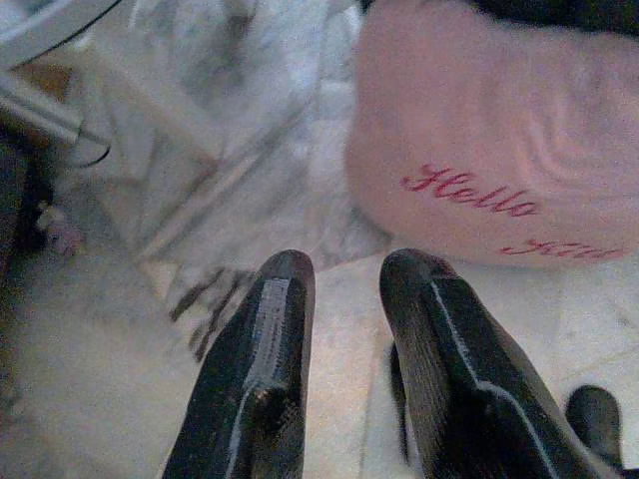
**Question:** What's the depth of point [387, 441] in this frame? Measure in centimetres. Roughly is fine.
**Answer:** About 59 centimetres

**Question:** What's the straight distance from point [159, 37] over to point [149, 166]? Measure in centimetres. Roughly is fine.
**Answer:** About 25 centimetres

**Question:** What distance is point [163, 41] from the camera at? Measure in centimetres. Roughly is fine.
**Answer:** About 75 centimetres

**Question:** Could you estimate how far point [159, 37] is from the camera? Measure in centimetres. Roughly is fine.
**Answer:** About 75 centimetres

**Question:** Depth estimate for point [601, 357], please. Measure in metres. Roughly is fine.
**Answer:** About 0.58 metres

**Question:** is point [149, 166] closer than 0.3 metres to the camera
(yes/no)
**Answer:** No

